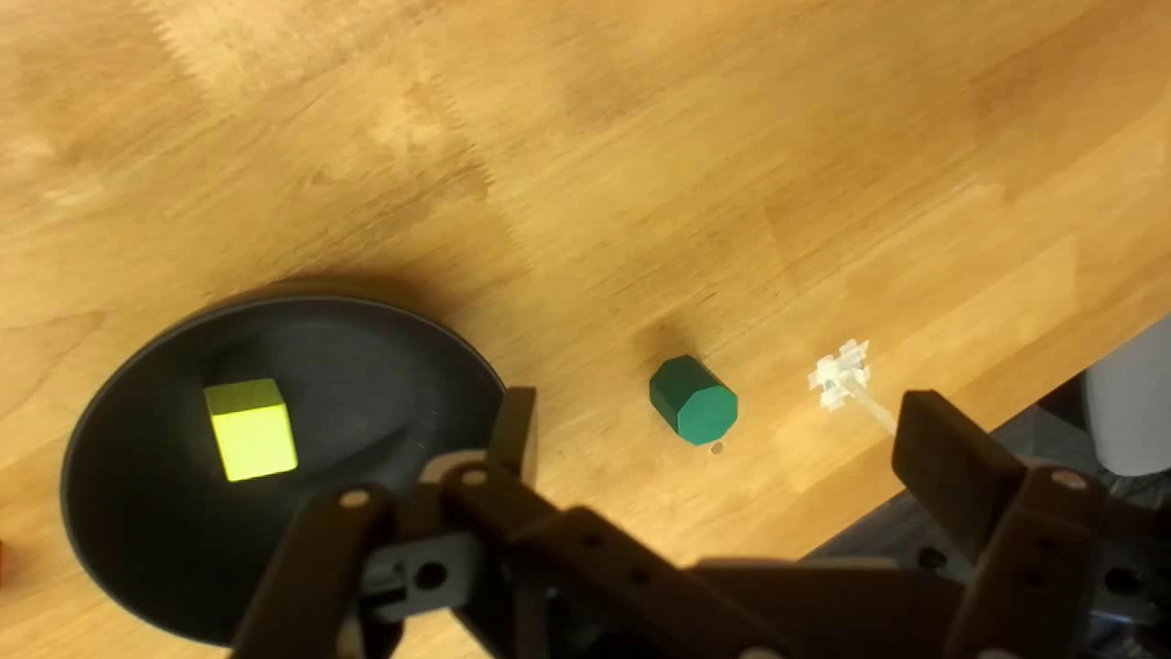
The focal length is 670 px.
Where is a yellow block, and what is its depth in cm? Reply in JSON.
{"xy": [256, 435], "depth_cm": 28.9}
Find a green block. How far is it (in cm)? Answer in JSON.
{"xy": [696, 404], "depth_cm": 36.6}
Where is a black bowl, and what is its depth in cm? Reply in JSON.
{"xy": [357, 367], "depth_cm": 32.4}
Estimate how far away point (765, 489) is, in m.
0.477
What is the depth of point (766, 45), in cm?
33.5
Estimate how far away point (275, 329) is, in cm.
30.0
